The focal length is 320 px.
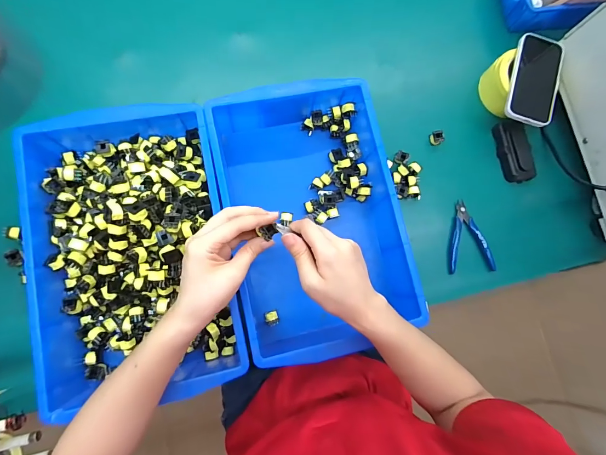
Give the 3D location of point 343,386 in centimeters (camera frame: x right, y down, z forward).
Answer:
(6.3, 24.9, 49.7)

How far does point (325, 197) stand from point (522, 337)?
1689mm

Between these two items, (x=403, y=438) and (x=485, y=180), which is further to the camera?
(x=485, y=180)

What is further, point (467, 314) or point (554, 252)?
point (467, 314)

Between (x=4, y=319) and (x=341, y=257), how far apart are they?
1.808 ft

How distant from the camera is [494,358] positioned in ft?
5.91

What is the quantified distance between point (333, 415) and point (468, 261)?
325 mm

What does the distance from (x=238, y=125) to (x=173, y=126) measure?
9.5cm

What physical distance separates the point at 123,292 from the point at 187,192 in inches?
6.10

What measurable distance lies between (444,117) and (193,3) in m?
0.54

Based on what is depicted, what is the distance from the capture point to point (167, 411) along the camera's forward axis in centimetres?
107.0

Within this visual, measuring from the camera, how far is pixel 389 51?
0.60m

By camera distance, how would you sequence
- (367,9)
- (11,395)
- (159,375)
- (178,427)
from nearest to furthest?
(159,375) → (11,395) → (367,9) → (178,427)

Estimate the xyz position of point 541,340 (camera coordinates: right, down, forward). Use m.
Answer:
(1.144, 0.544, 1.525)

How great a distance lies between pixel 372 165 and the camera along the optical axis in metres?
0.47

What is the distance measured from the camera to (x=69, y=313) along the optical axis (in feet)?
1.34

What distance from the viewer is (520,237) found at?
22.37 inches

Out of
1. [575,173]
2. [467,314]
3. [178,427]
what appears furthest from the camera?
[467,314]

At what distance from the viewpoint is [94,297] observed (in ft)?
1.33

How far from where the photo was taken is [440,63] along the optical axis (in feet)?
1.87

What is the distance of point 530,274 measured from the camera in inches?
22.96

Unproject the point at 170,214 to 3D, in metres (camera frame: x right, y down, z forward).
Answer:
(-0.158, -0.015, 0.377)

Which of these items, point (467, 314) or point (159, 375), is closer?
point (159, 375)
